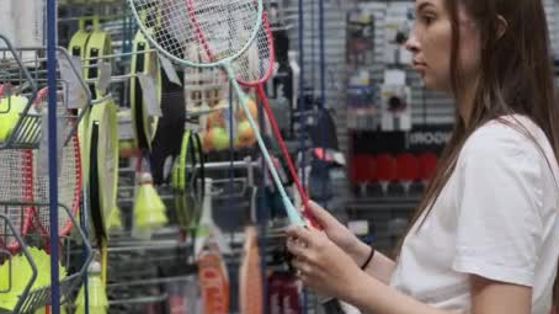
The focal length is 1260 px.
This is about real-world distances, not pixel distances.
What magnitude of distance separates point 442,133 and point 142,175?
164 inches

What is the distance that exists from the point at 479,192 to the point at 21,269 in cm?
109

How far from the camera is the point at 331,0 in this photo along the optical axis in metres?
7.70

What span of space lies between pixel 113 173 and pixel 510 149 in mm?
1565

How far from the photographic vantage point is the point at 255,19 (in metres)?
2.73

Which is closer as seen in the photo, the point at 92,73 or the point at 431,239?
the point at 431,239

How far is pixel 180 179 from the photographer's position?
4.12 m

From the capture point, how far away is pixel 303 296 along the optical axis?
5.76 metres

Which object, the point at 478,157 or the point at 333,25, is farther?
the point at 333,25

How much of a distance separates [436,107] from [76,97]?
5504 millimetres

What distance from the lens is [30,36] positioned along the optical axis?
2.86 meters

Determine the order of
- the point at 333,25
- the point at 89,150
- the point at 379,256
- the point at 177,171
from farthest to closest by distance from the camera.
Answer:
the point at 333,25
the point at 177,171
the point at 89,150
the point at 379,256

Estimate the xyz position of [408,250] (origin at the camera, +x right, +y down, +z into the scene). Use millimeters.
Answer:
(218, 158, 2124)

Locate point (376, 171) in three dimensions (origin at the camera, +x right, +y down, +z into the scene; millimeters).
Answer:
(580, 89, 7525)

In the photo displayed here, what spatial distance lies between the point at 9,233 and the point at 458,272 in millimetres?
1133

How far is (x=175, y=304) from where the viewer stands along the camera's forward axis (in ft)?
16.3

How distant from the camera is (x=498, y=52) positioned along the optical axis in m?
2.08

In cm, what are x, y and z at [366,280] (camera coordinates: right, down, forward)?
(14, 20, 202)

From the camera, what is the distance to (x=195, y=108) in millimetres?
4359

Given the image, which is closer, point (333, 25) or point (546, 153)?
point (546, 153)

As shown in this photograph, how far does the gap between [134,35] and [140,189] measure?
549mm

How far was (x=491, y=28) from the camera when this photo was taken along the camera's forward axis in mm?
2069

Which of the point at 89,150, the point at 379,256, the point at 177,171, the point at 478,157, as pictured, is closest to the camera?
the point at 478,157
